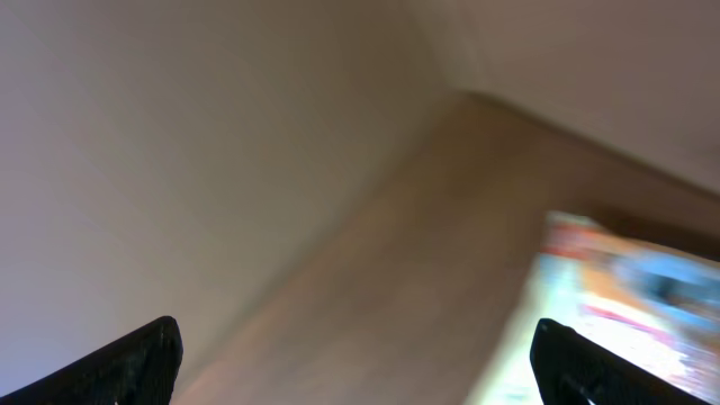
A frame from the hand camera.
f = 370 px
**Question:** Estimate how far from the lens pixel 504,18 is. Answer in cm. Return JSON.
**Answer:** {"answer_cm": 35.5}

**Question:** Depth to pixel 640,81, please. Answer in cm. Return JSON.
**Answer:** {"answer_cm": 28.3}

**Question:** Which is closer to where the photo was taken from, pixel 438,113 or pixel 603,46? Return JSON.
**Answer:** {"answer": "pixel 603,46"}

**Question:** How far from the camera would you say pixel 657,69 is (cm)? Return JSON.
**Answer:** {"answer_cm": 26.4}

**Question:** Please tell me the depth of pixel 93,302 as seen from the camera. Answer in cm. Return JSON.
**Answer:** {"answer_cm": 43.5}

